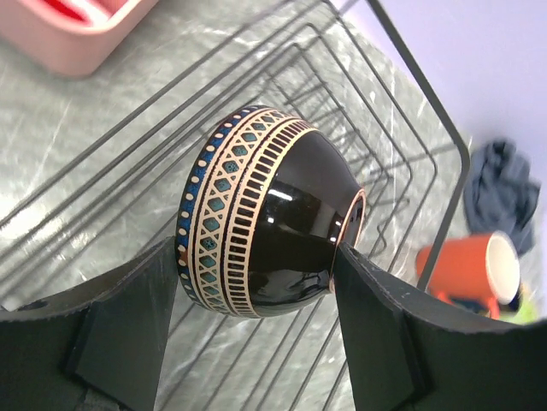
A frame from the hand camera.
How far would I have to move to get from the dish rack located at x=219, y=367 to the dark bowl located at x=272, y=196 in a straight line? Approx. 22.8 cm
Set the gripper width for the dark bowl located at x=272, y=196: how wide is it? Approx. 6.6 cm
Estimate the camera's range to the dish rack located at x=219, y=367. Approx. 29.6 cm
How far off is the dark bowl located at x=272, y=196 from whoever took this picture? Approx. 12.8 cm
